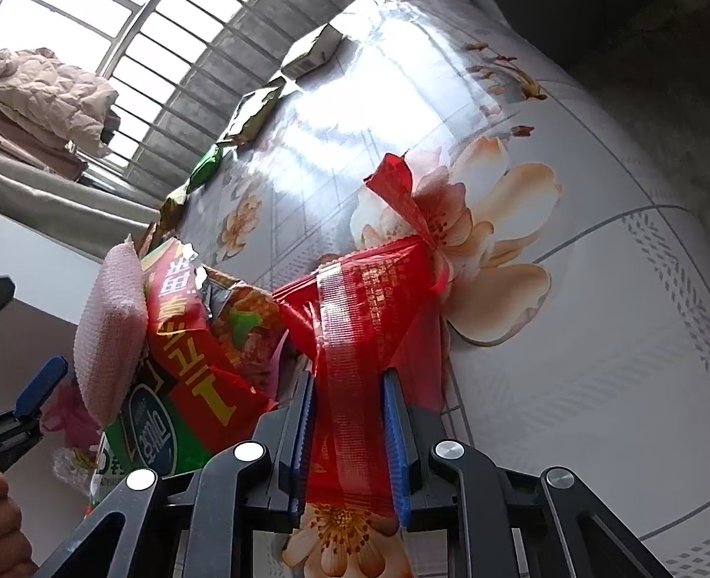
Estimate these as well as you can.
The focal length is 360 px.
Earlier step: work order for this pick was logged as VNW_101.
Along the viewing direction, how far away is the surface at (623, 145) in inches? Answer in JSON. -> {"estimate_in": 4.5}
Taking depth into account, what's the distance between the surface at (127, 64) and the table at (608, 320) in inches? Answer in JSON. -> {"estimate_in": 88.6}
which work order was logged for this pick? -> The work order logged was VNW_101.
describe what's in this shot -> A gripper holds a shiny packet over a table with a floral covering, with other snack packets and a mesh-covered pad to the left and a barred window behind.
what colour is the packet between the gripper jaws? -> red
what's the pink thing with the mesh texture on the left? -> a sponge or scrubbing pad
